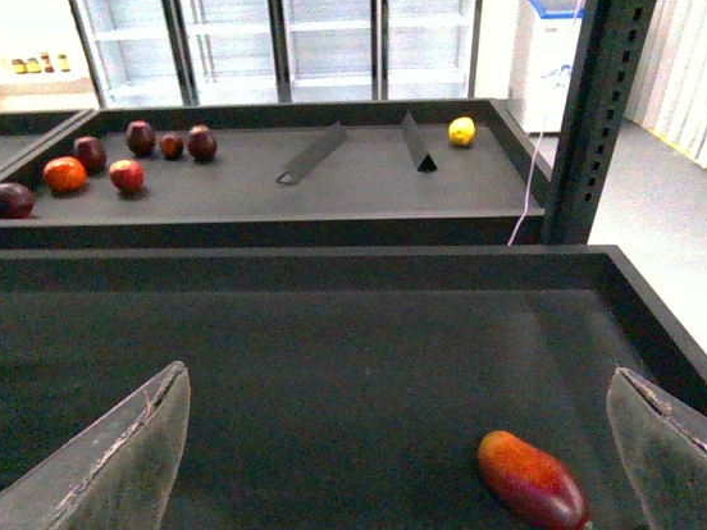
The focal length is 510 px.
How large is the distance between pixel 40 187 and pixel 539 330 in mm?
1162

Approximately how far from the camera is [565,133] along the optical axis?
756mm

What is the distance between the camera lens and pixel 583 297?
0.793m

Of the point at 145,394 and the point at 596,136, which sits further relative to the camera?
the point at 596,136

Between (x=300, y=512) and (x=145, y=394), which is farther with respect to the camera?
(x=300, y=512)

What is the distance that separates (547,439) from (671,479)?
1.748 feet

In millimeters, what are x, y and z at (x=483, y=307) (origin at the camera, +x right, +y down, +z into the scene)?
(198, 66, 778)

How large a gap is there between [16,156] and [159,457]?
137.7 cm

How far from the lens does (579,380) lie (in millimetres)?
644

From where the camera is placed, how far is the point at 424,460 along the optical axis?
21.52 inches

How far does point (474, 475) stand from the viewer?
52.7 cm

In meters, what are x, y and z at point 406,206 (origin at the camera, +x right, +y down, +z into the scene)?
(0.110, -0.121, 1.063)

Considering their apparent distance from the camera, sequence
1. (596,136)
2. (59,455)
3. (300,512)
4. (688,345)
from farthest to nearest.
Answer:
(596,136) > (688,345) > (300,512) > (59,455)

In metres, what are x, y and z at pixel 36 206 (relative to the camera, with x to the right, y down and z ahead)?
(-0.702, -0.129, 1.125)

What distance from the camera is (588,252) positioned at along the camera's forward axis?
78.0 cm

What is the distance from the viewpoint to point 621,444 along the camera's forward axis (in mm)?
96

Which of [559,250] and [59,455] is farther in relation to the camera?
[559,250]

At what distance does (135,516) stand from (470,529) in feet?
1.551

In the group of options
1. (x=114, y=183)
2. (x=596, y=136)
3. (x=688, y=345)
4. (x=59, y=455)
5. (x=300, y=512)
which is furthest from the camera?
(x=114, y=183)

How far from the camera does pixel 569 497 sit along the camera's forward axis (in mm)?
450

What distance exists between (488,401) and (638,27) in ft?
1.639

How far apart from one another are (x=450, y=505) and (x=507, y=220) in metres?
0.513

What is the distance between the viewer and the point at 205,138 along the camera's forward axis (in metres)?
1.300
